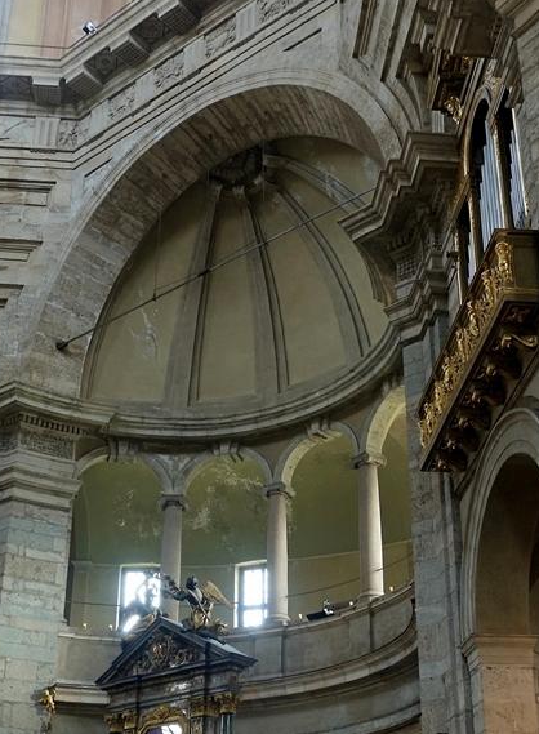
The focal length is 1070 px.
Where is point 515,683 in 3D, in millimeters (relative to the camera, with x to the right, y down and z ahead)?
(2317, 2976, 9859)

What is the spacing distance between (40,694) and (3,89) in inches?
442

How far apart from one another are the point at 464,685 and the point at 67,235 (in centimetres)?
1219

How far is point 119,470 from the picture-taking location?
22.3 meters

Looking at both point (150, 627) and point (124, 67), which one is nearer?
point (150, 627)

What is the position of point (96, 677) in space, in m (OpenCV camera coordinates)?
(-2.91, 5.20, 17.67)

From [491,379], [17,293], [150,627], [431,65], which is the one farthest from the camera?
[17,293]

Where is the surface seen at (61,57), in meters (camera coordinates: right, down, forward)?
(-3.96, -5.87, 21.11)

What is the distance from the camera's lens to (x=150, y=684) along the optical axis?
51.3ft

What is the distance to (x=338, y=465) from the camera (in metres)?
21.6

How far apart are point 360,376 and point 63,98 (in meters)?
7.88

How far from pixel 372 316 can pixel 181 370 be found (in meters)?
4.11

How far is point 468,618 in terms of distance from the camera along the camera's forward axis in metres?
10.3

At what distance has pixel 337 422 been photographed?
19.3 m

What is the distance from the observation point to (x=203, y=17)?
1935cm

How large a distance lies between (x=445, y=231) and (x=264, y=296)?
8.24 metres

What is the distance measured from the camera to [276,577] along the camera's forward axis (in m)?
18.5

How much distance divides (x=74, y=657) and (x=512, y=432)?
11.1 m

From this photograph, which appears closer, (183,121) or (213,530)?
(183,121)

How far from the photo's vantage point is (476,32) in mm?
9832

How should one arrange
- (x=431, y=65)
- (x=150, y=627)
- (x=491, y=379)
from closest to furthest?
(x=491, y=379) < (x=431, y=65) < (x=150, y=627)

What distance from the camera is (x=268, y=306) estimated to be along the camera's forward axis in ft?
68.9

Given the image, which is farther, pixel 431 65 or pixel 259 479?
pixel 259 479
